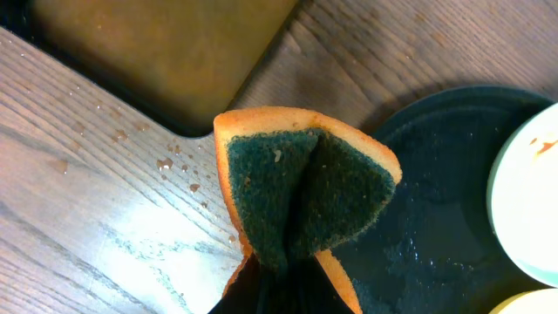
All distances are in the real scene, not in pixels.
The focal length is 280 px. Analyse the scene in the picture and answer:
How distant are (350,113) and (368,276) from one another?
15.1 centimetres

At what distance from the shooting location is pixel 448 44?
0.277 meters

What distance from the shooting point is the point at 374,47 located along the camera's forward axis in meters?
0.265

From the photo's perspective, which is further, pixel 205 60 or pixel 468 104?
pixel 468 104

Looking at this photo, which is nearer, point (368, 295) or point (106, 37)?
point (106, 37)

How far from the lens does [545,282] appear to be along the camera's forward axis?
27.5cm

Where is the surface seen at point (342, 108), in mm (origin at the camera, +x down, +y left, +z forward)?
(-45, -55, 261)

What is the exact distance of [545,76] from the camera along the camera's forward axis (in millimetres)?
293

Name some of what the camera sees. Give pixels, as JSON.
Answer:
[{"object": "folded orange-and-green sponge", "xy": [305, 192]}]

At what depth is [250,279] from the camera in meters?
0.068

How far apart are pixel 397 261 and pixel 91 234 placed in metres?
0.268

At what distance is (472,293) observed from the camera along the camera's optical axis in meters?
0.276

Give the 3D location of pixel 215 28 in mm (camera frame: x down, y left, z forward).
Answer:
(-111, 57, 241)

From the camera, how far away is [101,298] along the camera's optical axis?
230 millimetres

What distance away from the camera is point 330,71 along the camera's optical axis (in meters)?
0.259

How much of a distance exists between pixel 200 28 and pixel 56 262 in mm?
225

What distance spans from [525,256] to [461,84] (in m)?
0.181
